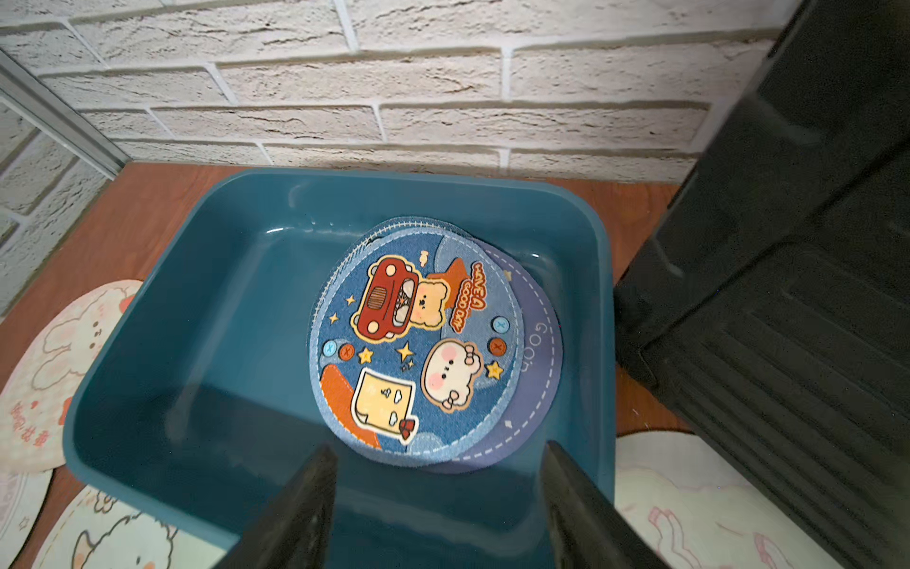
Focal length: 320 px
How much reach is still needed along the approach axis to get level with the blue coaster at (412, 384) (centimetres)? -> I'd say 12.1 centimetres.
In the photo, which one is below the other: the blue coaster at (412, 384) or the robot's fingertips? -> The robot's fingertips appear below the blue coaster at (412, 384) in the photo.
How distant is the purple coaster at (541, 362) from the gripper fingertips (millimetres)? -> Around 164 millimetres to the purple coaster at (541, 362).
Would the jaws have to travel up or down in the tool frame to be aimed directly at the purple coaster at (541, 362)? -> Shift down.
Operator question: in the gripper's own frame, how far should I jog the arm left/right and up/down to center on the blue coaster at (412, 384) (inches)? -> Shift 0.9 inches to the left and 3.4 inches down.
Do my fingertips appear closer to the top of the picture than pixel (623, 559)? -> Yes.
